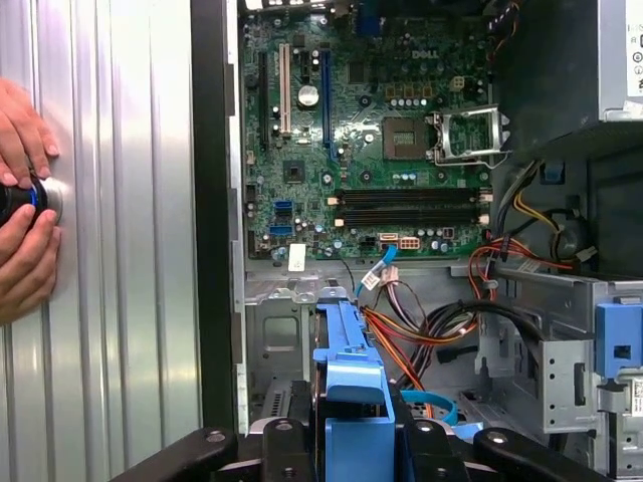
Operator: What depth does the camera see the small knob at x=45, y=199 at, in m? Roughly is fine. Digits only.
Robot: 0.39
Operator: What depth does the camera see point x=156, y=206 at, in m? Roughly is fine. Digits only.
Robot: 0.41
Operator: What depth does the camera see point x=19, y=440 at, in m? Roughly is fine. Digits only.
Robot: 0.41
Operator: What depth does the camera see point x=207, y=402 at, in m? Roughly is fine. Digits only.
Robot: 0.24
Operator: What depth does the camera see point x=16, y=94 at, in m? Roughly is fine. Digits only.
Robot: 0.39
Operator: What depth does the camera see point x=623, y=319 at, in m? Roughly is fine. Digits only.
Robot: 0.25
